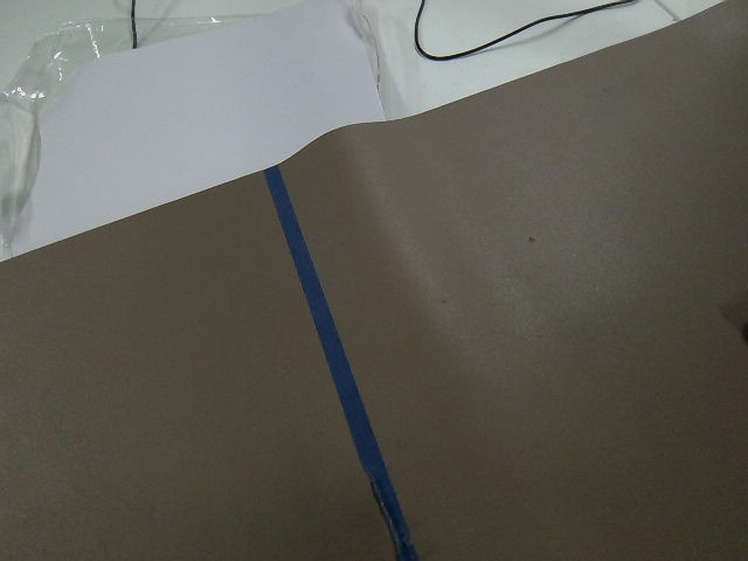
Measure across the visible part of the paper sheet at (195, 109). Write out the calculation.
Actual size ≈ 32.9 cm
Edge pixels: (41, 163), (365, 50)
Size in pixels = √((365 - 41)² + (163 - 50)²) = 343 px
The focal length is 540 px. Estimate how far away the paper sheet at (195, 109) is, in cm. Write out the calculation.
Depth = focal length · actual size / size in pixels = 540 · 32.9 / 343 = 51.8 cm
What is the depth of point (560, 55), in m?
0.520
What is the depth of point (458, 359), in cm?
26.7
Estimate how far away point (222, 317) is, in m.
0.296
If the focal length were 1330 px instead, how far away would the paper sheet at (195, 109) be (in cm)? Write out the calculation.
Depth = focal length · actual size / size in pixels = 1330 · 32.9 / 343 = 127.6 cm
